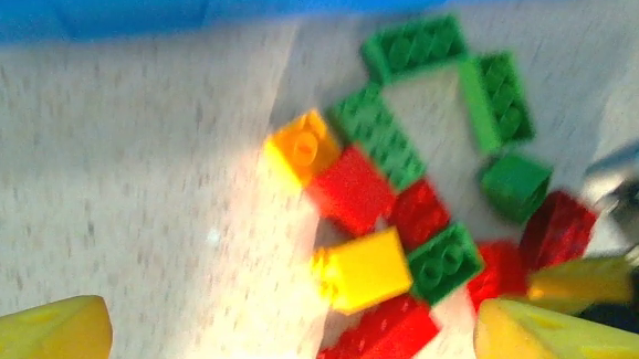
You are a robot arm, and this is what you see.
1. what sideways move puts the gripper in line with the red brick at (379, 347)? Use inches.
right: 1.8
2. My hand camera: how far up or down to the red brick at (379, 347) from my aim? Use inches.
down: 4.3
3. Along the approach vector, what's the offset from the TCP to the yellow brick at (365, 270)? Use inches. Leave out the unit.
4.2
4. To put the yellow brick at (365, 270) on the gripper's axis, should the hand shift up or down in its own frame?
down
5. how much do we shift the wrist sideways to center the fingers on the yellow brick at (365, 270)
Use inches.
right: 1.5
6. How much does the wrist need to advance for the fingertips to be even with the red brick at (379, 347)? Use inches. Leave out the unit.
3.4
